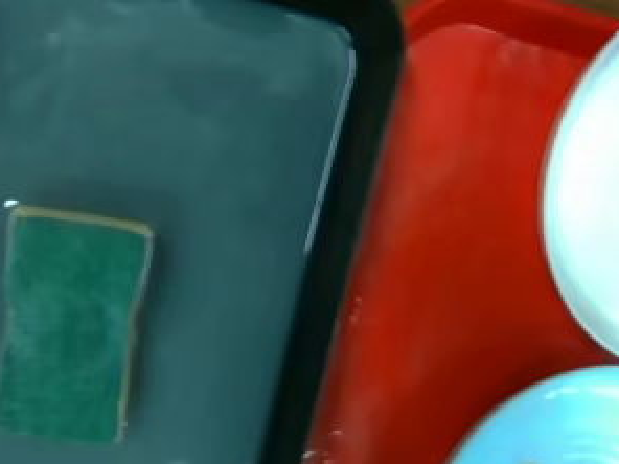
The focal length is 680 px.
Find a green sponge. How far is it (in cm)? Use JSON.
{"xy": [72, 325], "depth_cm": 27.2}
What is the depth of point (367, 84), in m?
0.286
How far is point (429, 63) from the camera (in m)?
0.301
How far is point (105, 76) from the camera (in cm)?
28.5
